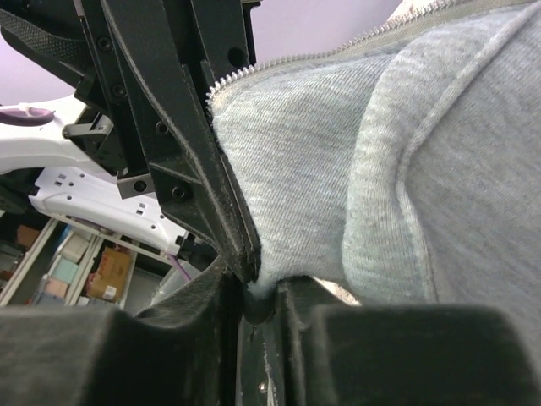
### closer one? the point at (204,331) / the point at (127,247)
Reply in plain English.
The point at (204,331) is closer.

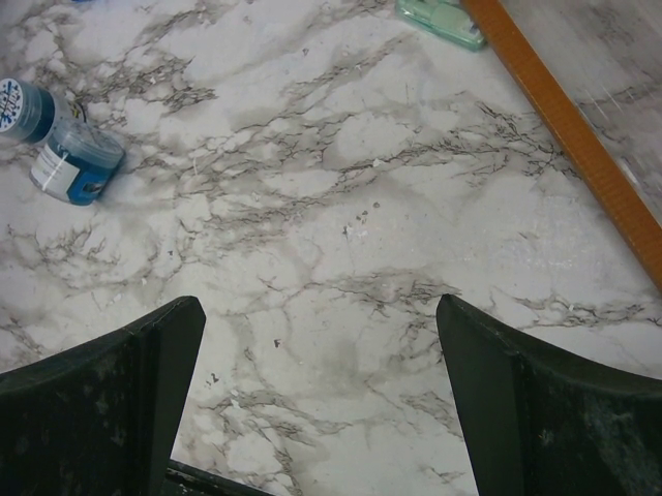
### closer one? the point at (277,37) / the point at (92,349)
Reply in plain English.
The point at (92,349) is closer.

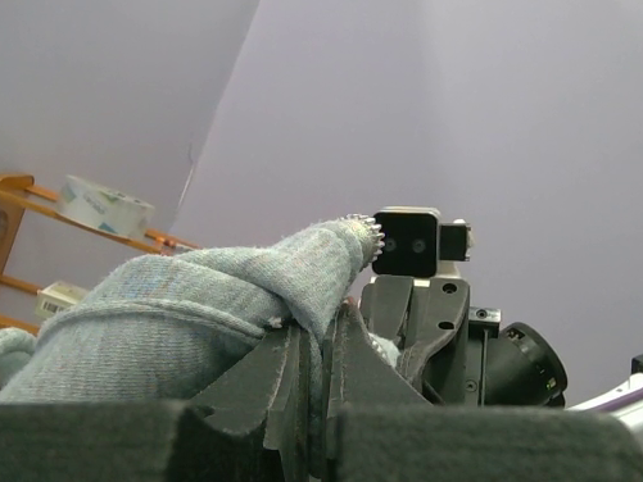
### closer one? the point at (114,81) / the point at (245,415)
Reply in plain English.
The point at (245,415) is closer.

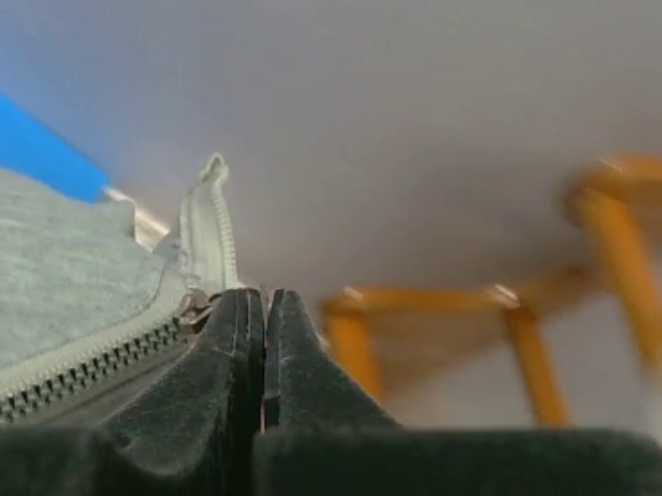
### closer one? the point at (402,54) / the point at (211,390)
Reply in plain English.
The point at (211,390) is closer.

